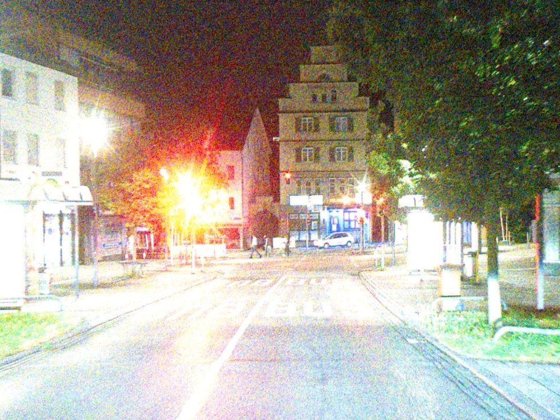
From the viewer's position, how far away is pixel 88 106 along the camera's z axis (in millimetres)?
57241

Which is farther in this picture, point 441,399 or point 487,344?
point 487,344

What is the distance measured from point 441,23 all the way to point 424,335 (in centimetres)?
513

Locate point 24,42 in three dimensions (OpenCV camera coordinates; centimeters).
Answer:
(-1430, -891, 5376)

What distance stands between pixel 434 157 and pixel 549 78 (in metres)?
2.78

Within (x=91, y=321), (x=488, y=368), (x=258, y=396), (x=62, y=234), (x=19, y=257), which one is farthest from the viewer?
(x=62, y=234)

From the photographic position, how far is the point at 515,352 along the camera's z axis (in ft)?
39.0

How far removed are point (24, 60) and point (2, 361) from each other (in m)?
35.7

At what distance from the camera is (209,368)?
11596 mm

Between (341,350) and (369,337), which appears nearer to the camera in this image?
(341,350)

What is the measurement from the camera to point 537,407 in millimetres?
8445

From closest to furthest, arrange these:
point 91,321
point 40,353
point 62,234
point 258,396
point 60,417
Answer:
point 60,417
point 258,396
point 40,353
point 91,321
point 62,234

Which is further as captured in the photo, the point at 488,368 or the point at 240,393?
the point at 488,368

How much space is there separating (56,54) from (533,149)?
143 feet

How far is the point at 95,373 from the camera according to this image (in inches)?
458

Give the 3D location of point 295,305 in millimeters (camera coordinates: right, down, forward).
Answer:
(376, 2188, 22641)

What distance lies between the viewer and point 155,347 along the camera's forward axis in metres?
14.5

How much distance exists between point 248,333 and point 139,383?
5.49 meters

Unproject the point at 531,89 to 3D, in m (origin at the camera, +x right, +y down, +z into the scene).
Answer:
(3.50, -1.60, 13.12)

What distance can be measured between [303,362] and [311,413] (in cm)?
363

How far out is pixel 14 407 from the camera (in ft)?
30.4

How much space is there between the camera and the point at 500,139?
46.1ft

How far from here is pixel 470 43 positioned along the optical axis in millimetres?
13304
